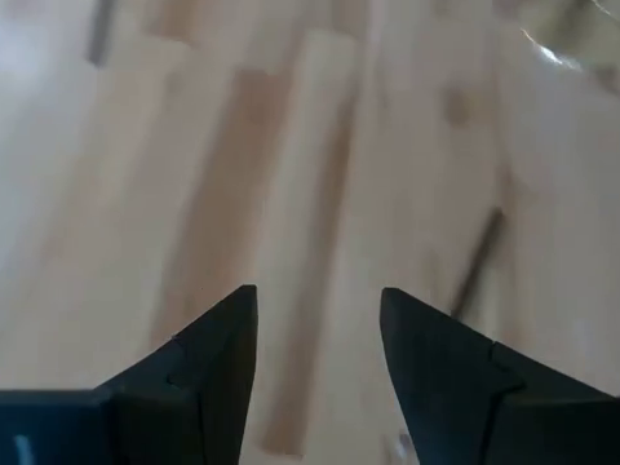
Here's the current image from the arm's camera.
The distance between the lens and the spot at pixel 280,134 is two hundred sixty-six millimetres.
Of the spot at pixel 39,191 and the spot at pixel 252,70, the one nearer the lens is the spot at pixel 39,191.
The spot at pixel 82,238 appears at a camera distance of two hundred twenty-five millimetres.
The distance from the camera to the spot at pixel 133,344 is two hundred one millimetres.
Weighing the spot at pixel 525,261 against the spot at pixel 305,41 for camera distance, the nearer is the spot at pixel 525,261.
The spot at pixel 133,344 and the spot at pixel 82,238 are sixty-nine millimetres apart.
